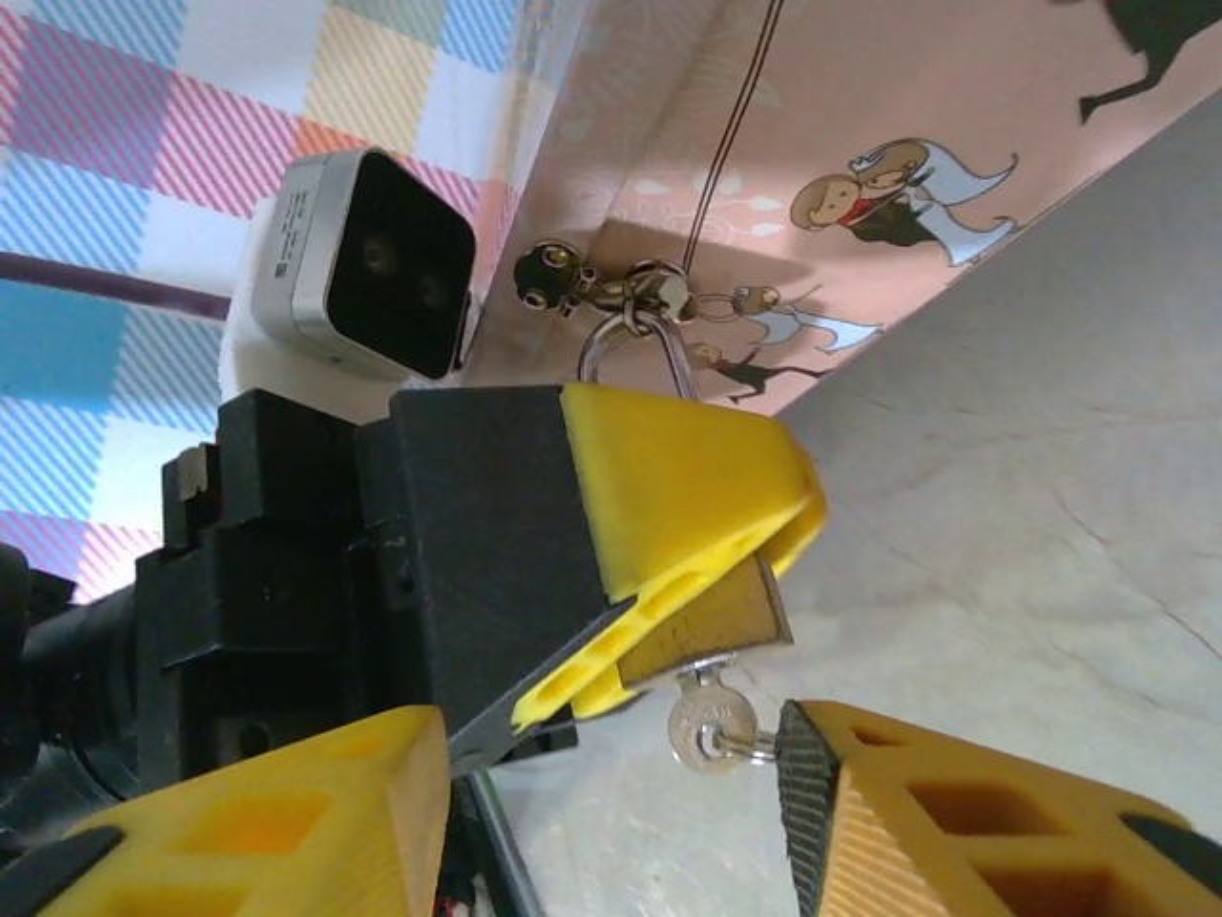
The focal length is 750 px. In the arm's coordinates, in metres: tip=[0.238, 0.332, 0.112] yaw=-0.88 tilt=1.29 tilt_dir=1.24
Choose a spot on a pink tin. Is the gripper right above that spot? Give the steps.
Pink tin: pixel (917, 172)
Spot straight below the gripper: (1096, 778)
Gap right in the image: about 0.033 m, after correcting for the viewing angle (in raw pixels, the point is left of the landing spot)
Gap up in the image: about 0.091 m
Image right, in the arm's axes = (cos(yaw), sin(yaw)) = (cos(-0.88), sin(-0.88)) = (0.637, -0.771)
Image up, in the arm's axes = (-sin(yaw), cos(yaw)) = (0.771, 0.637)
Move = gap right * image right + gap up * image up = 0.033 * (0.637, -0.771) + 0.091 * (0.771, 0.637) = (0.091, 0.033) m
New position = tip + move = (0.238, 0.332) + (0.091, 0.033) = (0.329, 0.365) m
Distance to move = sqrt(0.091^2 + 0.033^2) = 0.097 m
Lined up (within 0.02 m)? 0.097 >= 0.02, so no
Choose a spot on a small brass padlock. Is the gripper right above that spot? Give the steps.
Small brass padlock: pixel (724, 627)
Spot straight below the gripper: (1096, 778)
Gap right in the image: about -0.010 m
Gap up in the image: about 0.021 m
Image right, in the arm's axes = (cos(yaw), sin(yaw)) = (cos(-0.88), sin(-0.88)) = (0.637, -0.771)
Image up, in the arm's axes = (-sin(yaw), cos(yaw)) = (0.771, 0.637)
Move = gap right * image right + gap up * image up = -0.010 * (0.637, -0.771) + 0.021 * (0.771, 0.637) = (0.010, 0.021) m
New position = tip + move = (0.238, 0.332) + (0.010, 0.021) = (0.248, 0.353) m
Distance to move = sqrt(0.010^2 + 0.021^2) = 0.023 m
Lined up (within 0.02 m)? 0.023 >= 0.02, so no
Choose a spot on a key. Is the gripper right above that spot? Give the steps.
Key: pixel (707, 726)
Spot straight below the gripper: (1096, 778)
Gap right in the image: about -0.018 m
Gap up in the image: about 0.006 m
Image right, in the arm's axes = (cos(yaw), sin(yaw)) = (cos(-0.88), sin(-0.88)) = (0.637, -0.771)
Image up, in the arm's axes = (-sin(yaw), cos(yaw)) = (0.771, 0.637)
Move = gap right * image right + gap up * image up = -0.018 * (0.637, -0.771) + 0.006 * (0.771, 0.637) = (-0.007, 0.018) m
New position = tip + move = (0.238, 0.332) + (-0.007, 0.018) = (0.231, 0.350) m
Distance to move = sqrt((-0.007)^2 + 0.018^2) = 0.019 m
Lined up (within 0.02 m)? 0.019 < 0.02, so yes
